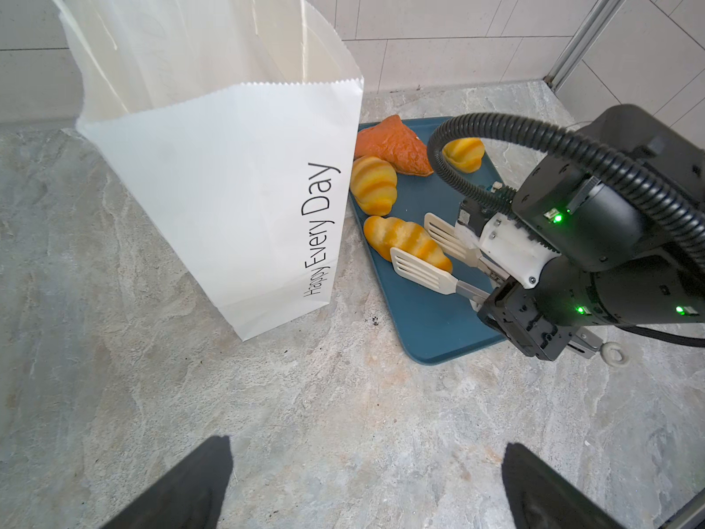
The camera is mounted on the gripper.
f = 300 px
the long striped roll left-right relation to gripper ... Right
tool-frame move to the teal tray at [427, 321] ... Right 0.08 m / down 0.13 m / forward 0.27 m
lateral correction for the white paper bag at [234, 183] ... Left
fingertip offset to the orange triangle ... Right 0.04 m / up 0.05 m / forward 0.42 m
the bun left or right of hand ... Right
